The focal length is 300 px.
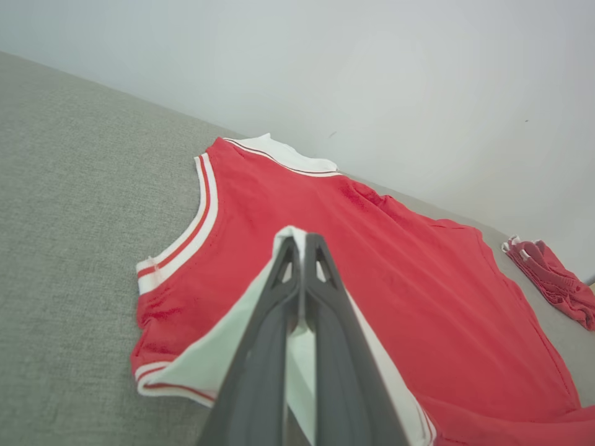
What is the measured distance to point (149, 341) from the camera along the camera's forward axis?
153 mm

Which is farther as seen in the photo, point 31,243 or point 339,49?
point 339,49

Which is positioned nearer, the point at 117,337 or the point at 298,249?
the point at 298,249

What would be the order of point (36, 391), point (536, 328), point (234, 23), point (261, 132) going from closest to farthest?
point (36, 391) < point (536, 328) < point (234, 23) < point (261, 132)

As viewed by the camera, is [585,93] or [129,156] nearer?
[129,156]

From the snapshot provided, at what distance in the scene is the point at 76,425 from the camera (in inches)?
4.87

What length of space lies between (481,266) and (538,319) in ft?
0.338

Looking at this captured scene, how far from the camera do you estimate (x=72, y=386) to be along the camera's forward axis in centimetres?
13.2

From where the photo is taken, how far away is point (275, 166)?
13.57 inches

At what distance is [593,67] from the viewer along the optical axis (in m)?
0.586

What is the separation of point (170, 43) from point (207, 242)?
1.365 ft

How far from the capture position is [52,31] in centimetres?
43.9

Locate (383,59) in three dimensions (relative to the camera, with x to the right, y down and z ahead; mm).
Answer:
(152, -289, 533)

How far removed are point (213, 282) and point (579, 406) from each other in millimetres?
399

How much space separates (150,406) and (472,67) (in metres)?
0.695

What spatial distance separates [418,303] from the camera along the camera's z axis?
0.273 m

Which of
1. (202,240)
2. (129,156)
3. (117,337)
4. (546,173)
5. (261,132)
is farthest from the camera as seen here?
(546,173)

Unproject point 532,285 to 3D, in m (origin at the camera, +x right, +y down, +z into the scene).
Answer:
(0.380, 0.100, 0.467)

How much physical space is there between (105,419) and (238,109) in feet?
1.696

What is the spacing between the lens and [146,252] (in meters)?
0.195

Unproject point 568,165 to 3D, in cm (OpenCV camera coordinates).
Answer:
(68.8, -14.8, 73.7)

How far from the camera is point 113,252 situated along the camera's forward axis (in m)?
0.185

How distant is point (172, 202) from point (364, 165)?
50.3cm
